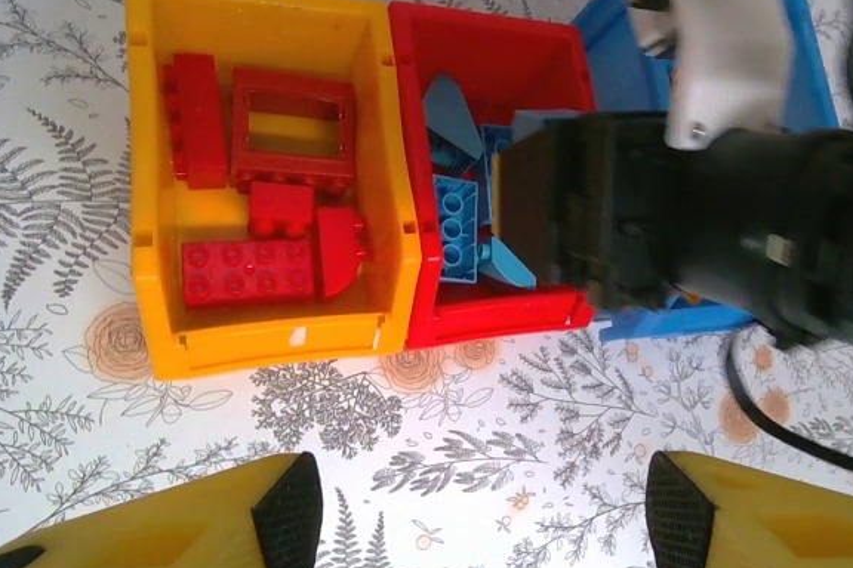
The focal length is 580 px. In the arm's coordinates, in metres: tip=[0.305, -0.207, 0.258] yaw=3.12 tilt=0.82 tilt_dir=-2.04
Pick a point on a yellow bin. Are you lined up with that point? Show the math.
Yellow bin: at (142, 164)
Where the gripper would land if it went straight down: (291, 446)
Error right in the image ~ -0.076 m
Error up in the image ~ 0.114 m
Image right, in the arm's axes = (cos(yaw), sin(yaw)) = (cos(3.12), sin(3.12)) = (-1.000, 0.022)
Image up, in the arm's axes = (-sin(yaw), cos(yaw)) = (-0.022, -1.000)
Move = error right * image right + error up * image up = -0.076 * (-1.000, 0.022) + 0.114 * (-0.022, -1.000) = (0.073, -0.116) m
New position = tip + move = (0.305, -0.207) + (0.073, -0.116) = (0.378, -0.323) m
Length of the move = sqrt(0.073**2 + (-0.116)**2) = 0.137 m
Lined up (within 0.02 m)? 0.137 >= 0.02, so no
